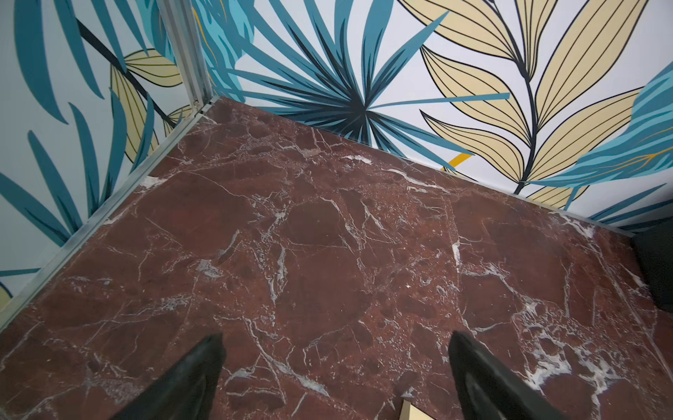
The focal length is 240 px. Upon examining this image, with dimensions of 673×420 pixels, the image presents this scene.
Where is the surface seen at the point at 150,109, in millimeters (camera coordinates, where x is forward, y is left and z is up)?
(383, 300, 153)

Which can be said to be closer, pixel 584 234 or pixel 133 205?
pixel 133 205

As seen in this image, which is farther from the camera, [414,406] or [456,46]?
[456,46]

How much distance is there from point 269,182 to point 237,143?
92 mm

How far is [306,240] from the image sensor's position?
0.327 m

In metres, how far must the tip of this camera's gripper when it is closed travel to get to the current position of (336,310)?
0.202

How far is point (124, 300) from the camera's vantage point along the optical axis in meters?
0.250

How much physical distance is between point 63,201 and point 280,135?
0.976 ft

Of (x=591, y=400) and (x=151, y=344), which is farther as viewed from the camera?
(x=591, y=400)

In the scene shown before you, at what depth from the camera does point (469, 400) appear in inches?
3.25

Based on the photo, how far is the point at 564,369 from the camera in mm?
303

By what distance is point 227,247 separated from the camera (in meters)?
0.300

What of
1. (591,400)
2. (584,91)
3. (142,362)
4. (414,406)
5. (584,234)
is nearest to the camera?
(142,362)

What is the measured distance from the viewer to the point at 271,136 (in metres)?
0.418

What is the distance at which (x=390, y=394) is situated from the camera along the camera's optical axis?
0.252m

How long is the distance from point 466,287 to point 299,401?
25.6 cm

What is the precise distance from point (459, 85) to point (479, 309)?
31.3 centimetres

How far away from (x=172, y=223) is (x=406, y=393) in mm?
336

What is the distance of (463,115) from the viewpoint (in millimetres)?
400

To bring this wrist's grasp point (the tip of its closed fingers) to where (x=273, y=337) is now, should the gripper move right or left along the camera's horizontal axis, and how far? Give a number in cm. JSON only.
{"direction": "left", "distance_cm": 6.8}

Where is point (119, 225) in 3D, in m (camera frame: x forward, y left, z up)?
(0.288, 0.264, -0.019)

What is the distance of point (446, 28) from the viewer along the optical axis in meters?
0.320

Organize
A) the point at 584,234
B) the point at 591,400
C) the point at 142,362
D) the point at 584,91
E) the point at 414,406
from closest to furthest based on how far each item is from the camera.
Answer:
1. the point at 142,362
2. the point at 414,406
3. the point at 591,400
4. the point at 584,91
5. the point at 584,234

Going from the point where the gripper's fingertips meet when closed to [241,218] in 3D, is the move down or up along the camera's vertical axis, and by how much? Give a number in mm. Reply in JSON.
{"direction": "up", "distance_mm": 39}

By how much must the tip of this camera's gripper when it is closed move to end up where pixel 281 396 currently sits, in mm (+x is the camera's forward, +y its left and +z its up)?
(138, 53, -124)

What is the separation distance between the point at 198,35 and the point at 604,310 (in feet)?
2.515

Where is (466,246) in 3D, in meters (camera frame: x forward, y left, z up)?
(0.376, -0.208, -0.056)
